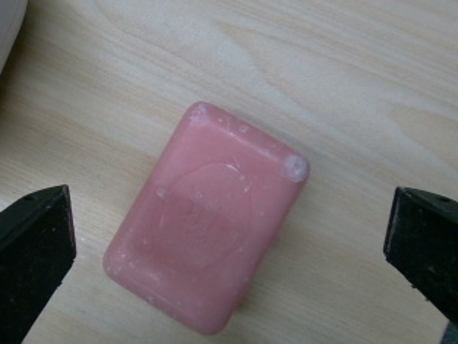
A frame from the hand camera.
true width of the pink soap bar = 5cm.
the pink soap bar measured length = 7cm.
